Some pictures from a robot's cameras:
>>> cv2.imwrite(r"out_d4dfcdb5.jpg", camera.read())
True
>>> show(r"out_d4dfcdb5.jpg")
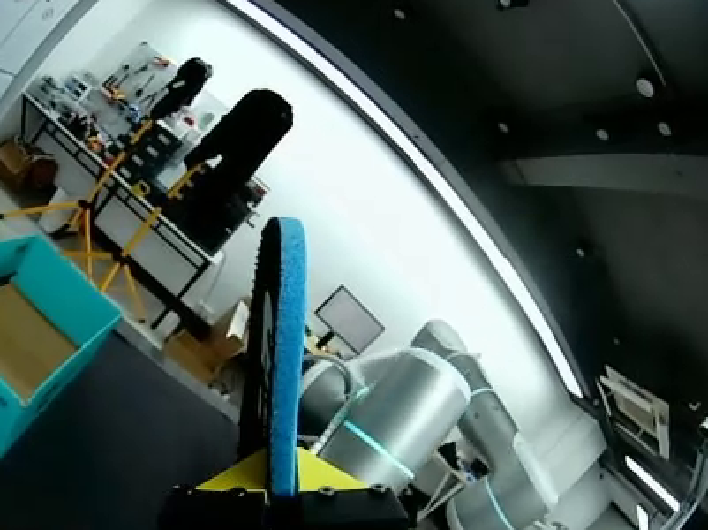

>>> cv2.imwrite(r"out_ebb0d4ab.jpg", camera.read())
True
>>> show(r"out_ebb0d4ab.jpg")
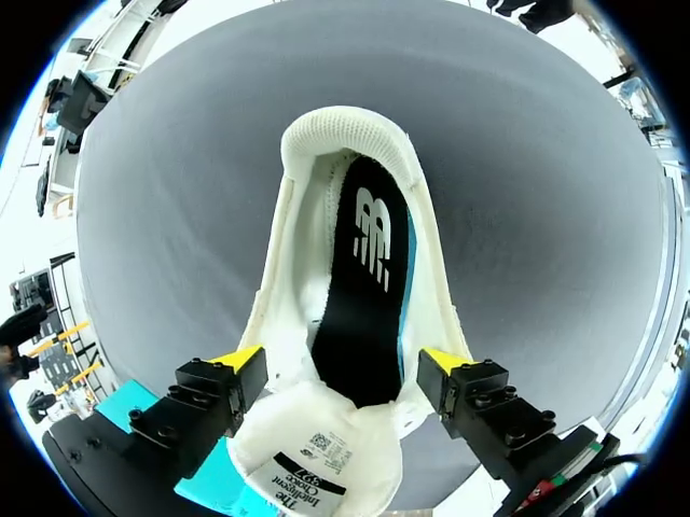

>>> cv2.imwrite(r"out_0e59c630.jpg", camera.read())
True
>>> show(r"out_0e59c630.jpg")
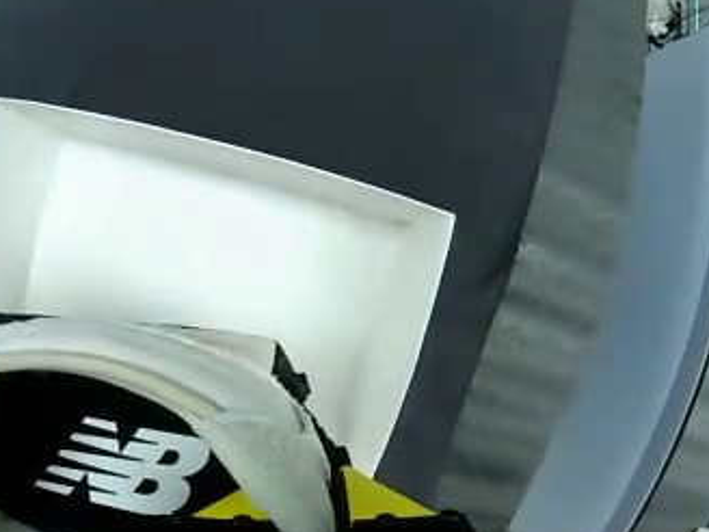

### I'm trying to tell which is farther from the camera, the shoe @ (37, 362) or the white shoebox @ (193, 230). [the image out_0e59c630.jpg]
the white shoebox

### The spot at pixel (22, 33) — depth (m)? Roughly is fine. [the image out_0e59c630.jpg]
about 0.4 m

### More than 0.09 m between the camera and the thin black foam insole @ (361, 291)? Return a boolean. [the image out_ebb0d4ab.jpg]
true

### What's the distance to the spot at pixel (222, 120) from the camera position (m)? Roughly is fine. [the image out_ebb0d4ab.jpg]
about 0.2 m

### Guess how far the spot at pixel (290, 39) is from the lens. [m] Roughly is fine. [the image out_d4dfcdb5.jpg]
about 2.7 m

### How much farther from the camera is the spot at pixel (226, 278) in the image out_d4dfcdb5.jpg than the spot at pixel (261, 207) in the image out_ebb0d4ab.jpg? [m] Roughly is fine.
3.0 m

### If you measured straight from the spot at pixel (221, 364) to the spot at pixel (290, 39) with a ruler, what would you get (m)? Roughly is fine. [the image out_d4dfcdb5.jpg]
about 2.7 m

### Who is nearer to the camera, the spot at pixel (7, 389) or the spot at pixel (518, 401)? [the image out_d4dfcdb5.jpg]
the spot at pixel (7, 389)

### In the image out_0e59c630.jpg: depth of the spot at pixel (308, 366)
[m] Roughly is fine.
about 0.4 m

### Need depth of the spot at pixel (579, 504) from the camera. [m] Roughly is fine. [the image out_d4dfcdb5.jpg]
about 3.9 m

